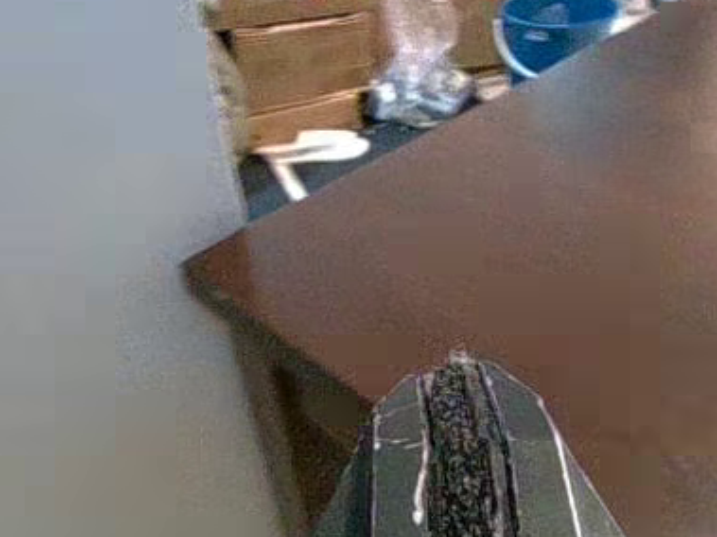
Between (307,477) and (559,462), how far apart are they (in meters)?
0.342

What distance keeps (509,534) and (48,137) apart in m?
0.303

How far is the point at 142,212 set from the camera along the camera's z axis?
0.355 metres

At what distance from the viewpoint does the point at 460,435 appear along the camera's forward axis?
0.086m

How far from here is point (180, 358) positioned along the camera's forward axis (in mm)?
399

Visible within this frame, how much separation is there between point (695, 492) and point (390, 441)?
0.166m

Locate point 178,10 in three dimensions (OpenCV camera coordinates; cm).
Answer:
(-7.2, -10.4, 32.0)

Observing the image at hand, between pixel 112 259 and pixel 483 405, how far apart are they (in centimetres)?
30.2

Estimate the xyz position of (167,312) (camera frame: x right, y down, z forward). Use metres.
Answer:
(-0.094, 0.023, 0.383)

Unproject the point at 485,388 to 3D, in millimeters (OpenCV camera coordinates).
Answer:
(15, 15, 93)

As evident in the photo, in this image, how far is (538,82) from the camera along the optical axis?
1.542 ft

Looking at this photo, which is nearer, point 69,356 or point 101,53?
point 101,53

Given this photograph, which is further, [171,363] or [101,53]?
[171,363]

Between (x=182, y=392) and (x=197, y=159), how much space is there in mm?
130

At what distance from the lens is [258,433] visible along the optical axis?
0.446 metres

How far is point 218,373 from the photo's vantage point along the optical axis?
0.412m

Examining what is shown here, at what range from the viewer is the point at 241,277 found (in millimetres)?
328

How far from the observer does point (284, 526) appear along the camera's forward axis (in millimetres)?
478

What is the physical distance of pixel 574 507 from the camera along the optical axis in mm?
74

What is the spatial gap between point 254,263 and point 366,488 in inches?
10.21
